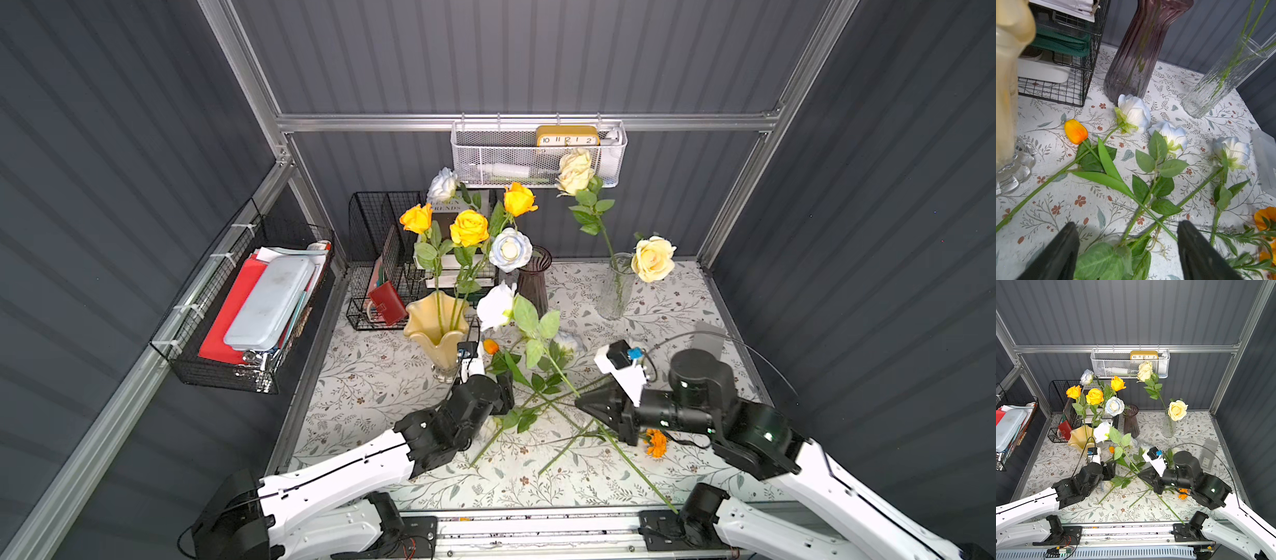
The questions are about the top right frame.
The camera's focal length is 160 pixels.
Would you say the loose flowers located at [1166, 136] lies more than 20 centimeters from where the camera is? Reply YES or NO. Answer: YES
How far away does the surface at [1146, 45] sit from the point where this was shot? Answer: 28.5 centimeters.
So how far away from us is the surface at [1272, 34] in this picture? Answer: Somewhere near 60.9 centimeters.
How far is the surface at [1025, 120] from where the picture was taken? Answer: Estimated at 26.9 centimeters.
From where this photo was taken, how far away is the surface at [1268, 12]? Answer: 54.3 centimeters or so.
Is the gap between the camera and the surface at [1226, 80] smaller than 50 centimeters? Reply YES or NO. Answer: YES
